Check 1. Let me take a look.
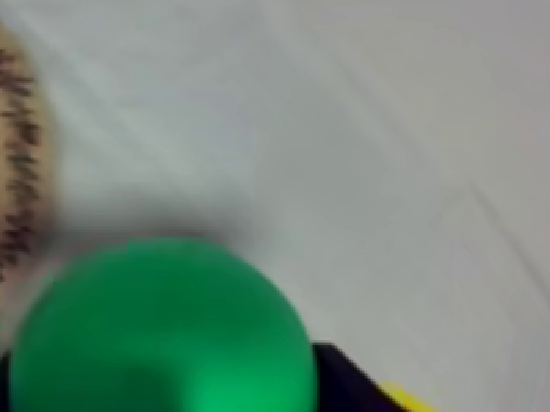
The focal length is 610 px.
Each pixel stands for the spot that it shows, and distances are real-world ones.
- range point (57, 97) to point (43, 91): 1.5 centimetres.
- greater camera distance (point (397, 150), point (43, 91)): Point (397, 150).
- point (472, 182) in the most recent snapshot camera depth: 47.9 centimetres.
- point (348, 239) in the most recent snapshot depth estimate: 43.3 centimetres.
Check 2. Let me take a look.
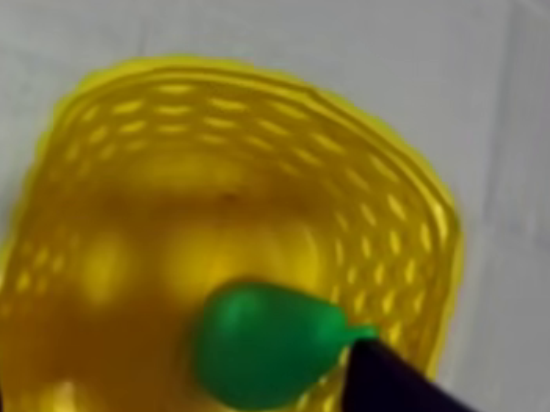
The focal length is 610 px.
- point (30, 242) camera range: 23.5 centimetres.
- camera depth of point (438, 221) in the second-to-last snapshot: 46.2 centimetres.
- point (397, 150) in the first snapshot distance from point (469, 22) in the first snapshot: 14.3 centimetres.
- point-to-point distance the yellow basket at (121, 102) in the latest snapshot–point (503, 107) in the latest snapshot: 25.7 centimetres.
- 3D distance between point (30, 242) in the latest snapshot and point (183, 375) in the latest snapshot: 10.8 centimetres.
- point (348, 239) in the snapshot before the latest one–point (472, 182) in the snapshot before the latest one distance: 12.5 centimetres.
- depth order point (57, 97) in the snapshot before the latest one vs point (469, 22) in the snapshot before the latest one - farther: Point (469, 22) in the snapshot before the latest one.
